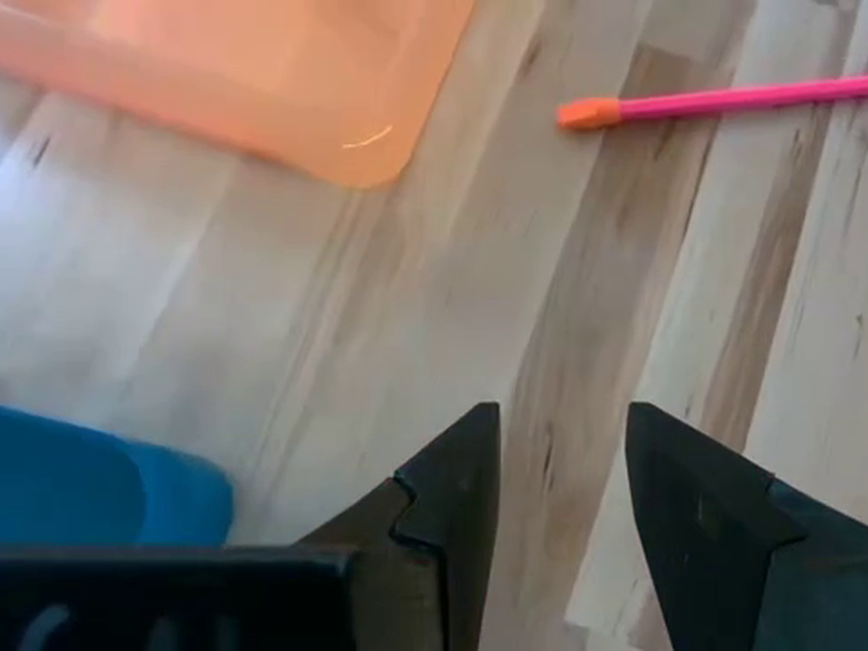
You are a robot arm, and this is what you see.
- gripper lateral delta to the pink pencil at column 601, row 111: right: 0.023 meters
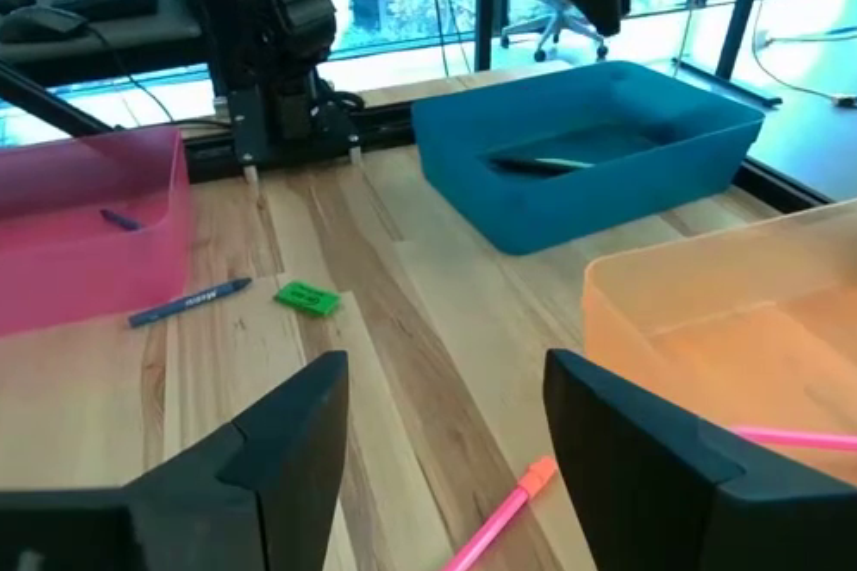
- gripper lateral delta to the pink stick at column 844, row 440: right: 0.217 meters
